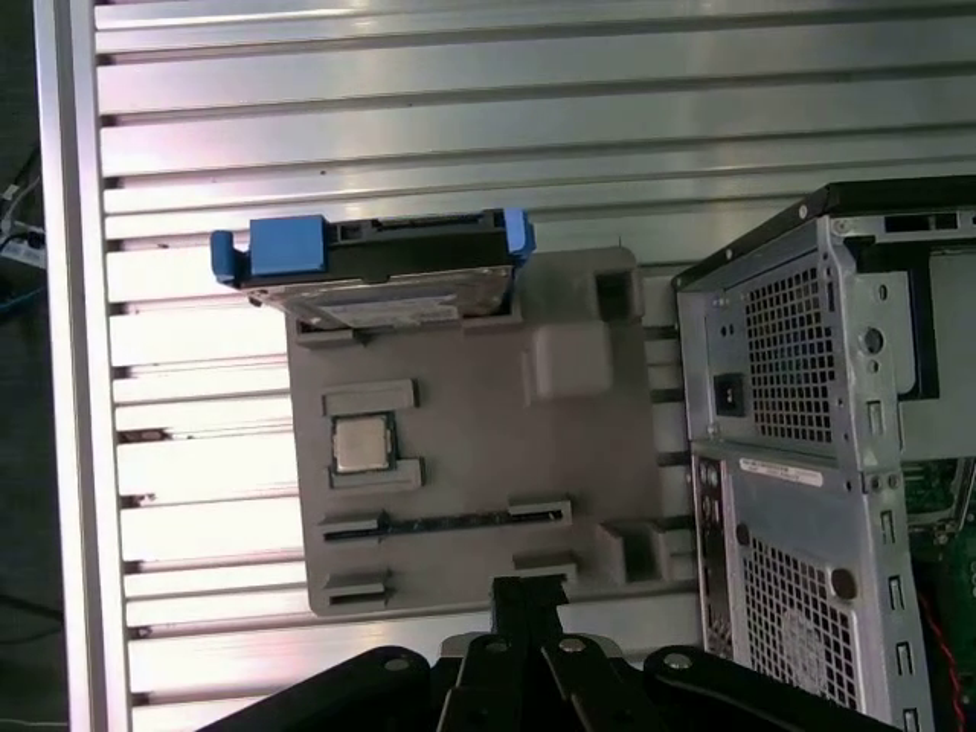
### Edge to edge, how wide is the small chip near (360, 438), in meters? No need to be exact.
Best guess: 0.03 m.

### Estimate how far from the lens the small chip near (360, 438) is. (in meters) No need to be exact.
Roughly 0.36 m from the viewpoint.

